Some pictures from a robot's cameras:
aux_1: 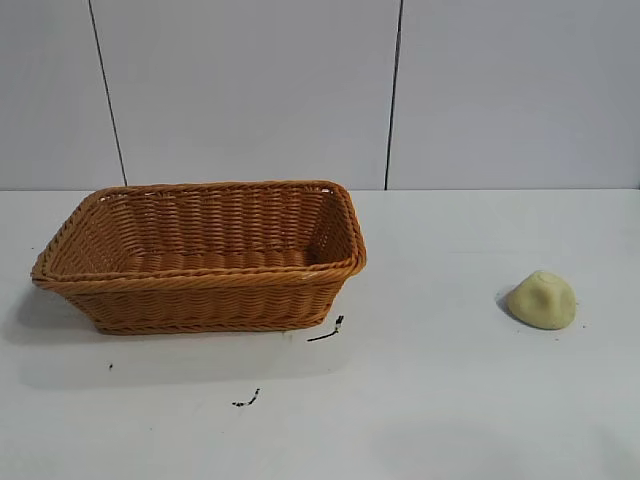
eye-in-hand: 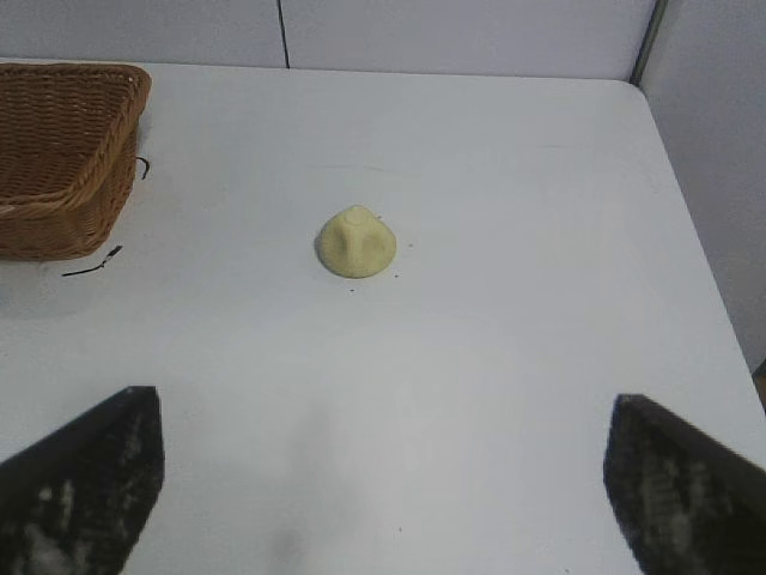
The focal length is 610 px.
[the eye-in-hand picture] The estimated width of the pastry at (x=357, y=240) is 5.8 centimetres.
